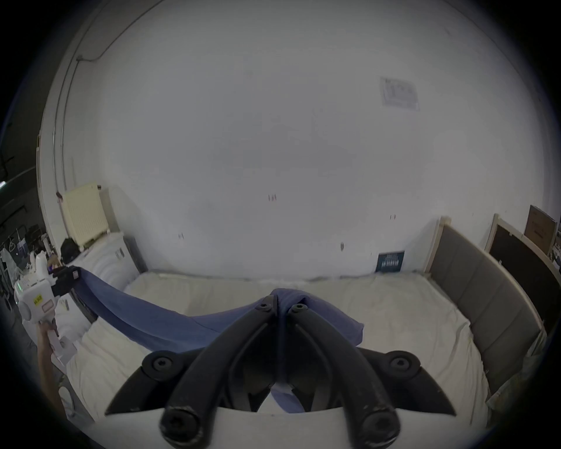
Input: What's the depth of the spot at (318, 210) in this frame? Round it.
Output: 79 cm
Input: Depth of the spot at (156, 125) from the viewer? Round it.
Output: 70 cm
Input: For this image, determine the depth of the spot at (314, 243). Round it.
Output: 86 cm
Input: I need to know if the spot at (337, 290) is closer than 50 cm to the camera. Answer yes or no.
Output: no
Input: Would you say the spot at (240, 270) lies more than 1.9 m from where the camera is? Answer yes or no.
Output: no
